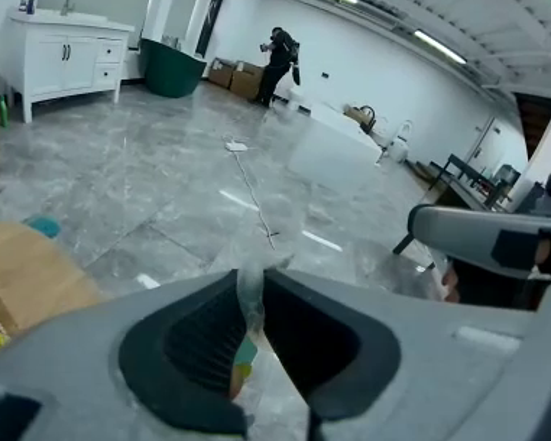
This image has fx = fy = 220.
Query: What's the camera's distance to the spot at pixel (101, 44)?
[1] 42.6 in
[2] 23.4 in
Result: 1
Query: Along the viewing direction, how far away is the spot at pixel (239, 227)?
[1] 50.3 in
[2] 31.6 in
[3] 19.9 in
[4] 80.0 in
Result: 1
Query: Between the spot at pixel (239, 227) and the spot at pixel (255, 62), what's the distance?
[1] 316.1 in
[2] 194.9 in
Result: 2
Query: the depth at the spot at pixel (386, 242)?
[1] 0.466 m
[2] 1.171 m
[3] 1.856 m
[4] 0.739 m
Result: 3
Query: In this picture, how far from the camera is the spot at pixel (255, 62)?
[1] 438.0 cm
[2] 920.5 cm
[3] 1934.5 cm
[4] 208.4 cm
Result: 1
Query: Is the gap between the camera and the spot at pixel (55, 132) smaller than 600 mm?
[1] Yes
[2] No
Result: 2
